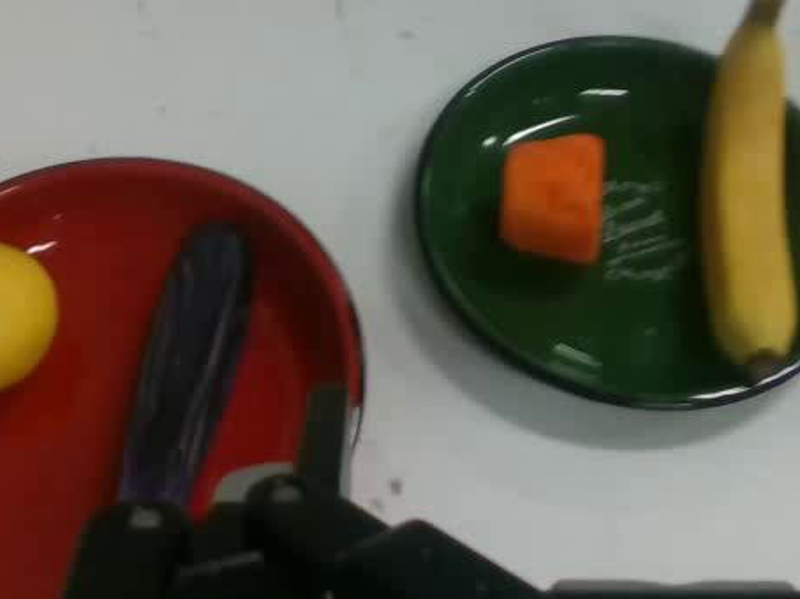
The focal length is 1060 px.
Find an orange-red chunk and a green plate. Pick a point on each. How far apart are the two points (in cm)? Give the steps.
Orange-red chunk: at (555, 198), depth ~ 49.0 cm
Green plate: at (635, 349), depth ~ 50.5 cm
Difference in the image plane ~ 8.2 cm
Depth difference = 50.5 - 49.0 = 1.5 cm
Straight-line distance = sqrt(difference in the image plane**2 + depth difference**2) = sqrt(8.2**2 + 1.5**2) = 8.3 cm
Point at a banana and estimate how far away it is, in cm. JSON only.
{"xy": [749, 171], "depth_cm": 51.5}
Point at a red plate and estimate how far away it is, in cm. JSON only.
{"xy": [55, 508], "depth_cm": 46.9}
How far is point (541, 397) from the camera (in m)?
0.501
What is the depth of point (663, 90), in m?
0.573
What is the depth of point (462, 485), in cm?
47.8
